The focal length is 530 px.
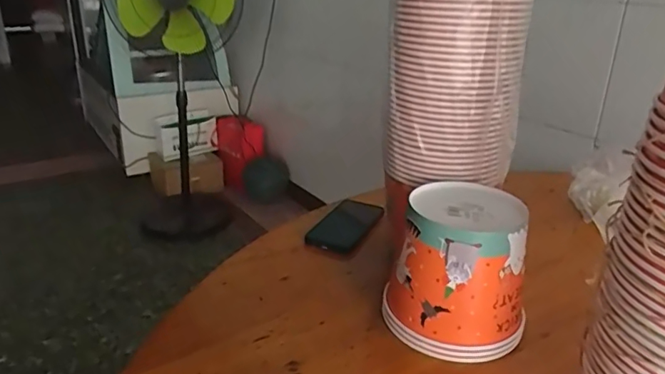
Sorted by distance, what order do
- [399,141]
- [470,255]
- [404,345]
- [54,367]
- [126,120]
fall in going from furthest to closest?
[126,120], [54,367], [399,141], [404,345], [470,255]

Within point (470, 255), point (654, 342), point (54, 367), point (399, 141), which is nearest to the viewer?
point (654, 342)

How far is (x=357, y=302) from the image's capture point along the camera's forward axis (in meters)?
0.661

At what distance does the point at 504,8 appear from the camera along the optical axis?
1.875ft

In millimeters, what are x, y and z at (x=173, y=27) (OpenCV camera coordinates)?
(-591, -593, 1957)

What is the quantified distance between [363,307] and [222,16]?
1572 millimetres

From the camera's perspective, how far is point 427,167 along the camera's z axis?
664 millimetres

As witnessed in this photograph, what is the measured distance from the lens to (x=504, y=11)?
0.572 meters

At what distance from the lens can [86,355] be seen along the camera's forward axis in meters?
1.682

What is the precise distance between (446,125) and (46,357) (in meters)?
1.566

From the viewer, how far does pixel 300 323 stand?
612mm

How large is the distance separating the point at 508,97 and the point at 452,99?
0.070 meters

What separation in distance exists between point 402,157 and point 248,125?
2.160 meters

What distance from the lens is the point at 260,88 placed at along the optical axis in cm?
251.8

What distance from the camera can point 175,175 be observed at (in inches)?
112.11

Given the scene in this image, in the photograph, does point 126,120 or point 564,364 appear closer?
point 564,364

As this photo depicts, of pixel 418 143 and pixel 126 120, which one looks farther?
pixel 126 120

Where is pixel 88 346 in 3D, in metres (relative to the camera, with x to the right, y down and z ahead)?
(-0.787, 0.515, 1.700)

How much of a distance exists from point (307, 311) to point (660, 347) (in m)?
0.367

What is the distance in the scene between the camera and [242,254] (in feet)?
2.475

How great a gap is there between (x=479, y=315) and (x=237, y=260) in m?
0.342

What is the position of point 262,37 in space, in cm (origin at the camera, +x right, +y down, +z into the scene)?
(-29.3, -62.3, 219.2)

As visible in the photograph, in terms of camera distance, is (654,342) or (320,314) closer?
(654,342)
